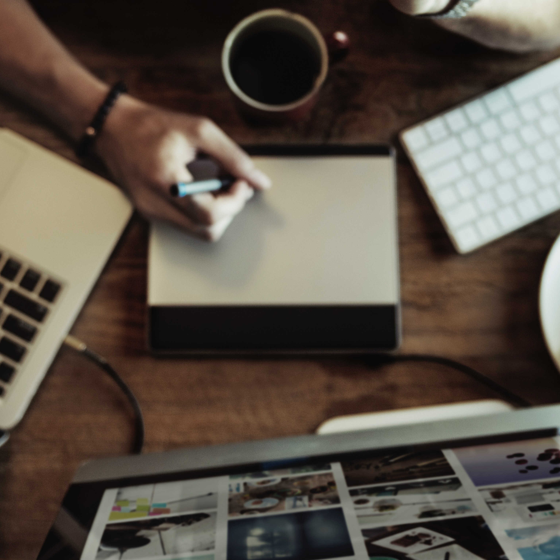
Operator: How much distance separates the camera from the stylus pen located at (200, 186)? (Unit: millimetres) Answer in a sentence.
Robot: Relative to the camera, the stylus pen located at (200, 186) sits at a depth of 485 millimetres.
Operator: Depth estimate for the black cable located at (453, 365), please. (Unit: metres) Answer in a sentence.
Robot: The distance between the lens and the black cable located at (453, 365) is 0.53 metres.
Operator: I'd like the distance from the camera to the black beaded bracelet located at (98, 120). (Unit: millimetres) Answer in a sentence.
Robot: The depth of the black beaded bracelet located at (98, 120) is 529 millimetres.
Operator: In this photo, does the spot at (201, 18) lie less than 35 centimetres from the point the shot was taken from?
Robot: Nope.
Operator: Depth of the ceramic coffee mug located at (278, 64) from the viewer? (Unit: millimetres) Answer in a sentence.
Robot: The ceramic coffee mug located at (278, 64) has a depth from the camera of 497 millimetres.
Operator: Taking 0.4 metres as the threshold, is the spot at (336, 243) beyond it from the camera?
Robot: Yep.
